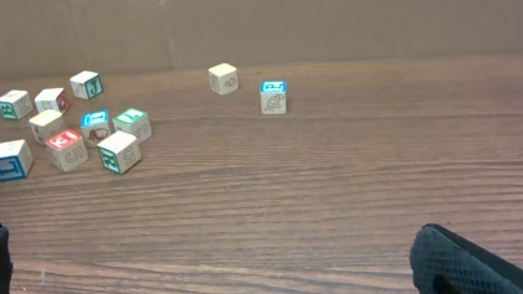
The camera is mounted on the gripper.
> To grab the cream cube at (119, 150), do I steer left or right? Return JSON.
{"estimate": "left"}
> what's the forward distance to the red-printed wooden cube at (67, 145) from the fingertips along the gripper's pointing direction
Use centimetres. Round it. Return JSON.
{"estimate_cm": 29}
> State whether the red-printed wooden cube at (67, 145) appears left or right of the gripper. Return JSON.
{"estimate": "left"}
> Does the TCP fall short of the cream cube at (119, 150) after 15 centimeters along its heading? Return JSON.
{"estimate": true}
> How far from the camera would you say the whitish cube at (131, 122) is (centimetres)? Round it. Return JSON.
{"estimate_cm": 45}
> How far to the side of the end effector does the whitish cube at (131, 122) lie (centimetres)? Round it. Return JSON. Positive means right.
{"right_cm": -10}
